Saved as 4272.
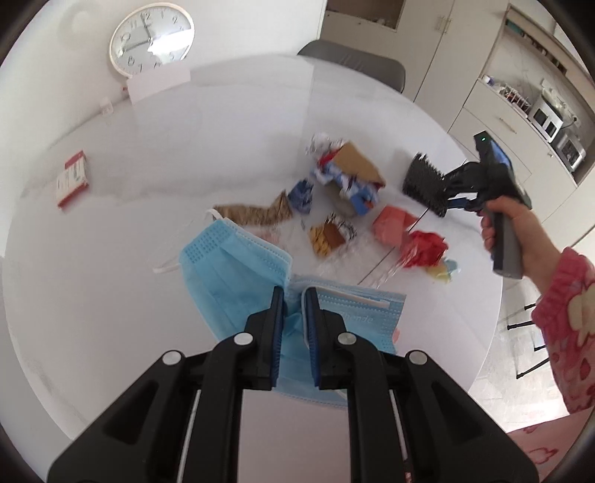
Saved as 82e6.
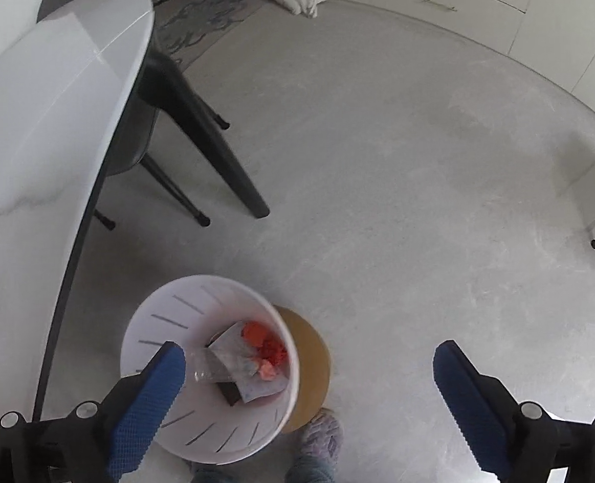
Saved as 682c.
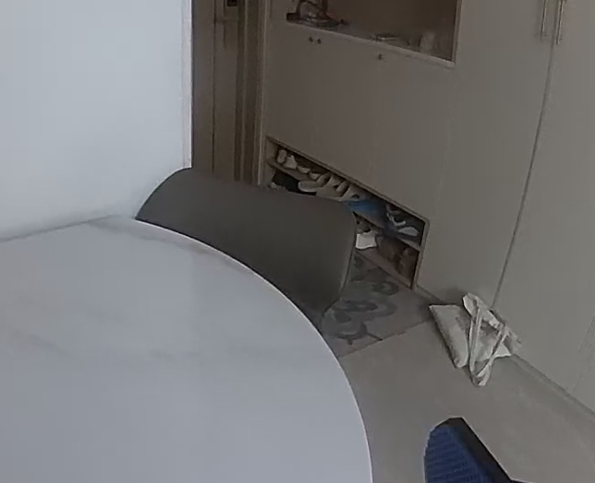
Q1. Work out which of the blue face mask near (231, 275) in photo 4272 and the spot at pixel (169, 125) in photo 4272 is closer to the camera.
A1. The blue face mask near (231, 275) in photo 4272.

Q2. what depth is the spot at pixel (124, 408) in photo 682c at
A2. 66.3cm.

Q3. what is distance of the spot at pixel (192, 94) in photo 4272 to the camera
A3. 45.4cm.

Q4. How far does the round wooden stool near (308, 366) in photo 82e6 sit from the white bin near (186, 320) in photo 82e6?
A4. 29.6cm.

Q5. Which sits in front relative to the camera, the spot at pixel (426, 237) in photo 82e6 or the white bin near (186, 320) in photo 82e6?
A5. The white bin near (186, 320) in photo 82e6.

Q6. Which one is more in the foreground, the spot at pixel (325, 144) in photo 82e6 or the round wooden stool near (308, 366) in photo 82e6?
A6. The round wooden stool near (308, 366) in photo 82e6.

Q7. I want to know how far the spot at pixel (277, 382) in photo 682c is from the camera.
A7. 74.7cm.

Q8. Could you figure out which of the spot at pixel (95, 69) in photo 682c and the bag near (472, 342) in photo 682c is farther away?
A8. The bag near (472, 342) in photo 682c.

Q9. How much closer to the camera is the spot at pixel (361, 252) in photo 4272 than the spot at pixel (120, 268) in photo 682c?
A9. 68.1cm.

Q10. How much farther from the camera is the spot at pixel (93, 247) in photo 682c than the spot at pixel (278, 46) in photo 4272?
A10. 34.4cm.

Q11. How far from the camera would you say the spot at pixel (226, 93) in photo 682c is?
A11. 306.8cm.

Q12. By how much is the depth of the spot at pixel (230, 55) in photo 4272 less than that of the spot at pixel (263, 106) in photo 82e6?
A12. 60.0cm.

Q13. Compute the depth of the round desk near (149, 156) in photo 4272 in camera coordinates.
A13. 32.5cm.

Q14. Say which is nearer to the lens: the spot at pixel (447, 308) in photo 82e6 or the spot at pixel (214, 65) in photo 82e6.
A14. The spot at pixel (447, 308) in photo 82e6.

